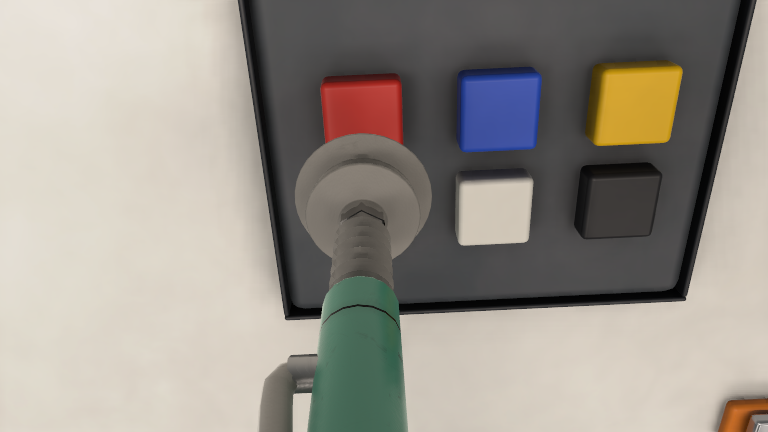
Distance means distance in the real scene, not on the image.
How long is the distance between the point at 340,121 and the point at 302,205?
8.1 cm

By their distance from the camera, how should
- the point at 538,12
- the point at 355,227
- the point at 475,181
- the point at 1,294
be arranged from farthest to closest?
the point at 1,294 > the point at 475,181 > the point at 538,12 > the point at 355,227

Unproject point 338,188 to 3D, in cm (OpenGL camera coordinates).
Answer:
(-1.3, 0.8, -17.2)

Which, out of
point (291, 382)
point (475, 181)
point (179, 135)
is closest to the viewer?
point (291, 382)

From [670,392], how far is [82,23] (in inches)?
16.17

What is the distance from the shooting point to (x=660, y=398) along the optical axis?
1.283ft

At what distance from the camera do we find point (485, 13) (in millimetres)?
255

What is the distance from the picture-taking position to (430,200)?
0.190m

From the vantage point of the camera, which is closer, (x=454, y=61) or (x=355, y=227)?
(x=355, y=227)

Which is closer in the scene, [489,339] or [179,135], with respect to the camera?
[179,135]

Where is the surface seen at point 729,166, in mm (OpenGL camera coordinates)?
(188, 27, -315)

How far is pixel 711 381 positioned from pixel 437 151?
0.259 m

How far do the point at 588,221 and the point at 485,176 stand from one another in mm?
57

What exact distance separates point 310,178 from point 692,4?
0.192 metres

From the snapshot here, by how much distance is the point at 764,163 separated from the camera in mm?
314

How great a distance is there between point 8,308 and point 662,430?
1.420 feet

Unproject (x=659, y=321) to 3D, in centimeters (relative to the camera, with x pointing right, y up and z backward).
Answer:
(17.2, -6.6, -36.1)

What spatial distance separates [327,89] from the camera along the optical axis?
9.97 inches

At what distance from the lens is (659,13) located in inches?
10.09

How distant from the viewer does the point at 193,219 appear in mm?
322

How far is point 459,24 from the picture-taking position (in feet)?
0.842

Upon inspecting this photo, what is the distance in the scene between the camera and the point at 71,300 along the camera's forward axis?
1.129ft

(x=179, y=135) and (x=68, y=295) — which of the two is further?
(x=68, y=295)
